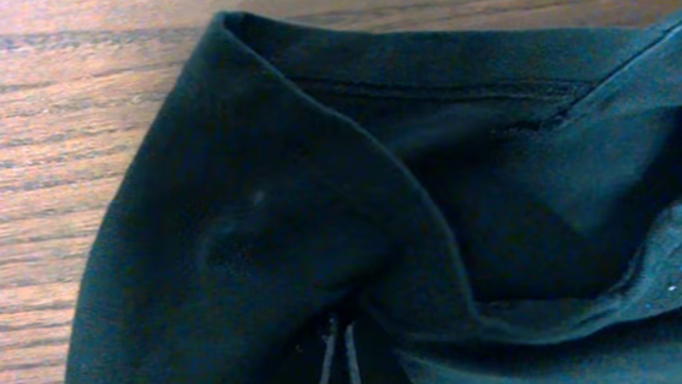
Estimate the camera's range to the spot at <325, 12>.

That's 9.2 centimetres.

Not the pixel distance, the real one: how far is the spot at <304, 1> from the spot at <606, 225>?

Around 9.3 centimetres.

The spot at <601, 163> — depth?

9.9 centimetres from the camera.

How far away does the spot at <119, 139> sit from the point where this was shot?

Around 9.8 centimetres.

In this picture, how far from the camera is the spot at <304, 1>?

9.2 centimetres, roughly.

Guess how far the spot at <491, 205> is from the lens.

It's about 9.9 centimetres away.

